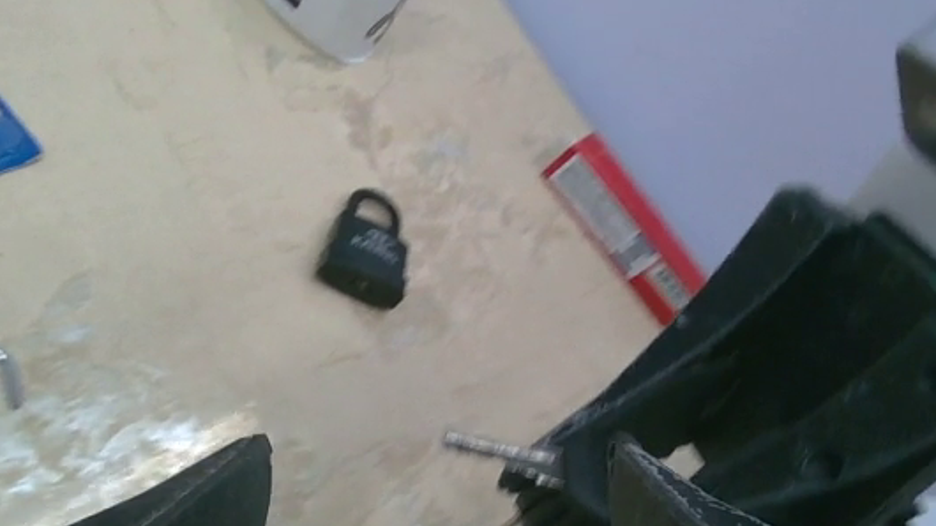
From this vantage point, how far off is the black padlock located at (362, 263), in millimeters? Around 431 mm
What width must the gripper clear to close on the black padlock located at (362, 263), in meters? Around 0.050 m
